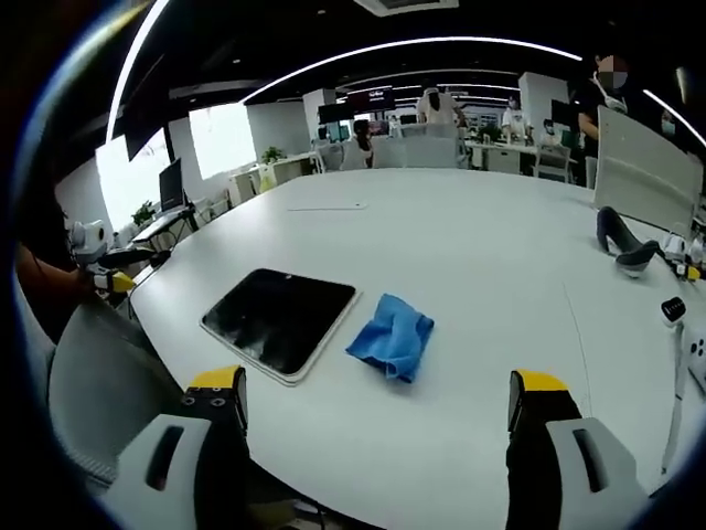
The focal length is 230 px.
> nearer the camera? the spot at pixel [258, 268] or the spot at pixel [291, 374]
Going with the spot at pixel [291, 374].
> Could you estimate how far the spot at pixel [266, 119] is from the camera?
Around 452.2cm.
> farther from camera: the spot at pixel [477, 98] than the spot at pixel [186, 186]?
yes
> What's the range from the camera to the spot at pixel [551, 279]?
Estimated at 27.3cm.
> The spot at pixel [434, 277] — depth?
It's roughly 32.6cm from the lens.
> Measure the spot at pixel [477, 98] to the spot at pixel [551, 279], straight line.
About 674.4cm apart.
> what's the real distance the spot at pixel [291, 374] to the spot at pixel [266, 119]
Close to 623.3cm.
